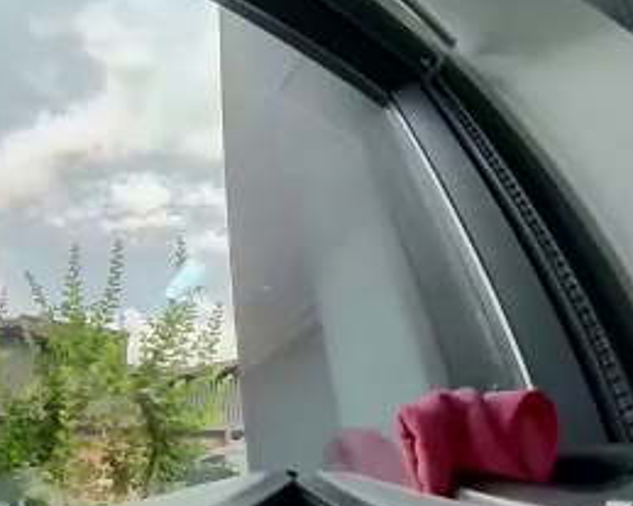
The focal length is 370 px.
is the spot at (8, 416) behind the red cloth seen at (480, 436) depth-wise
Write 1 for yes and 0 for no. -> 1
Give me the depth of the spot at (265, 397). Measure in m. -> I'd estimate 0.866 meters.
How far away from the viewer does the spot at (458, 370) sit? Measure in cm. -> About 45.1 centimeters from the camera.
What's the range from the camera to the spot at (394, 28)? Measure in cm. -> About 54.0 centimeters from the camera.
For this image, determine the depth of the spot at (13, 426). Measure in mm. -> The depth is 1526 millimeters.
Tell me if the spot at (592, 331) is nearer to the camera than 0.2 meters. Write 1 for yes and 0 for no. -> 0
